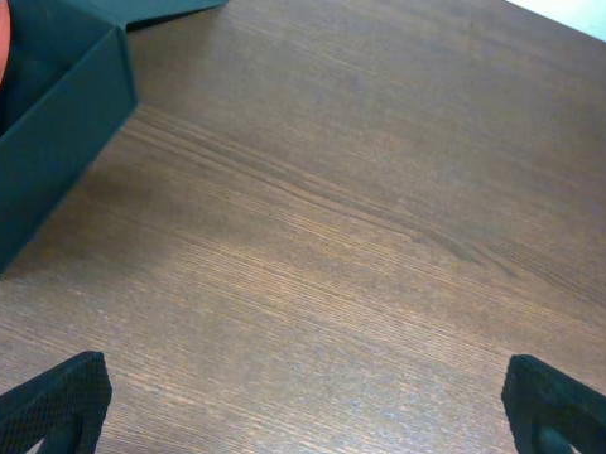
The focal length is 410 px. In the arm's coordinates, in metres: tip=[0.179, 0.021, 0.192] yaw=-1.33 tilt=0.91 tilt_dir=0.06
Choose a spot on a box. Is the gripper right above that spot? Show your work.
Box: pixel (66, 100)
Spot straight below the gripper: (237, 410)
Offset right in the image ≈ -0.132 m
Offset up in the image ≈ 0.181 m
Image right, in the arm's axes = (cos(yaw), sin(yaw)) = (cos(-1.33), sin(-1.33)) = (0.238, -0.971)
Image up, in the arm's axes = (-sin(yaw), cos(yaw)) = (0.971, 0.238)
Move = offset right × image right + offset up × image up = -0.132 × (0.238, -0.971) + 0.181 × (0.971, 0.238) = (0.144, 0.171) m
Target = tip + move = (0.179, 0.021) + (0.144, 0.171) = (0.323, 0.192) m
Distance to move = √(0.144² + 0.171²) = 0.224 m
Lined up (within 0.02 m)? 0.224 ≥ 0.02, so no
